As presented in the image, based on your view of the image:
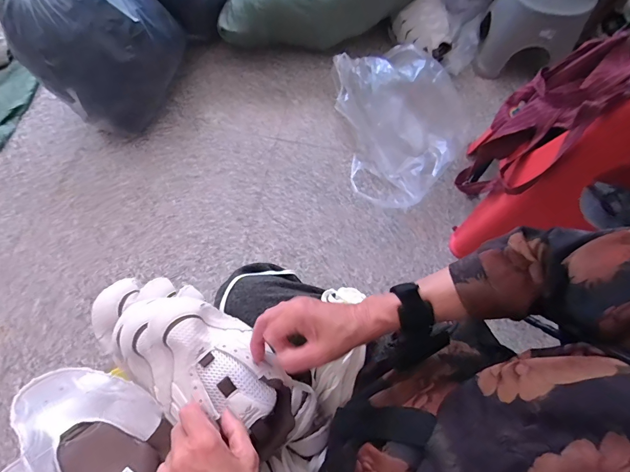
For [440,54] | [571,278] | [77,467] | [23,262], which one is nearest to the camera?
[571,278]

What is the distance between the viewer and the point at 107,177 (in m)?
1.063

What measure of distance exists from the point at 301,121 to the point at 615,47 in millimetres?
805

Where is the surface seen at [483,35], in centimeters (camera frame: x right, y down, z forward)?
(65.0, -77.6, 136.6)

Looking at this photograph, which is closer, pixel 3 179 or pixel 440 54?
pixel 3 179

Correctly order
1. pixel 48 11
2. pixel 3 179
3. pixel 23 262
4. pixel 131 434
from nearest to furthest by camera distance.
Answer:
pixel 131 434 < pixel 48 11 < pixel 23 262 < pixel 3 179

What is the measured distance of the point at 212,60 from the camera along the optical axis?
4.126 feet

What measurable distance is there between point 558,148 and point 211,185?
33.97 inches

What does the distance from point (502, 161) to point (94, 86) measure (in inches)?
42.42

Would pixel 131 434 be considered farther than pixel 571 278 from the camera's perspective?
Yes

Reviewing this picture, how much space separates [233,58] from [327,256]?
832 millimetres

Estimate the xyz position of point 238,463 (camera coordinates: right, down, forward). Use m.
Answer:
(-0.069, 0.205, 0.312)

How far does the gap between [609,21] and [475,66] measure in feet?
2.336

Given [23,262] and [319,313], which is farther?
[23,262]

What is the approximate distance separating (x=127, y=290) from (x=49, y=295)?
62.1 centimetres

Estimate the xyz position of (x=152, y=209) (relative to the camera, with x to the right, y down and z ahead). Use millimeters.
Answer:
(-475, -78, 1022)

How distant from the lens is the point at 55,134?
1.110 metres

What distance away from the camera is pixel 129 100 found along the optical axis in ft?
3.258

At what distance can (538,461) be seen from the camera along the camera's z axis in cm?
20.8

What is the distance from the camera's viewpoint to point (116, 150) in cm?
110.9

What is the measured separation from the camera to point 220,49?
1282 mm

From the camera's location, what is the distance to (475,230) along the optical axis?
36.72 inches

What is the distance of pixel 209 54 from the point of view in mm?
1263
